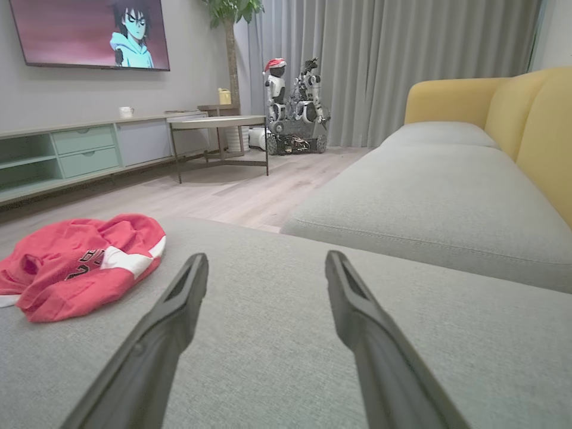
What's the distance from my viewpoint to pixel 510,259 in m?
~0.49 m
From pixel 339,170, how far is pixel 388,78 in m?
~1.51 m
From this vantage point, how far off is pixel 388,78 in m?
~3.39 m
Which one is deeper in the image, pixel 266,189 or pixel 308,171?
pixel 308,171
How much is the distance from pixel 140,37 to pixel 490,123 in m?
~2.65 m
